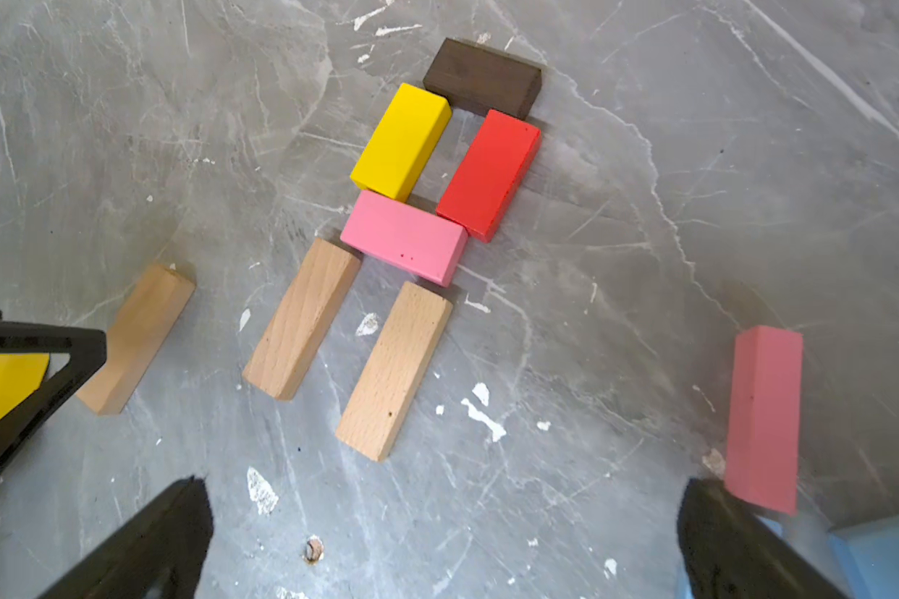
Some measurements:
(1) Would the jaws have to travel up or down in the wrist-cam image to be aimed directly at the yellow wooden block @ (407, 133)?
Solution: up
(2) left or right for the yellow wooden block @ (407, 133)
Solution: left
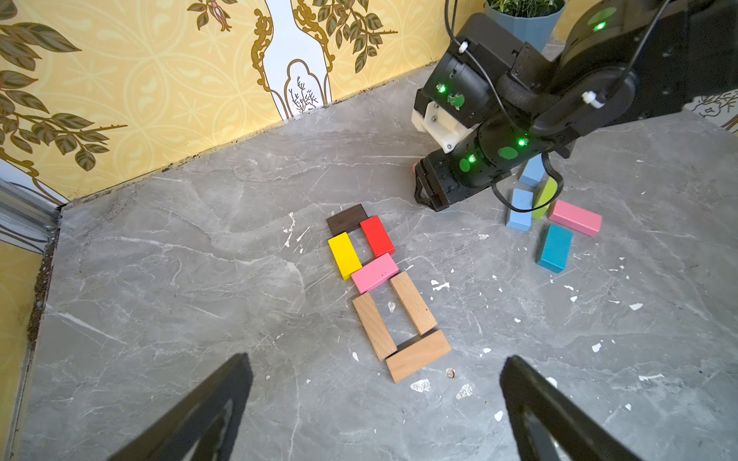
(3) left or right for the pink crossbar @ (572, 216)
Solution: right
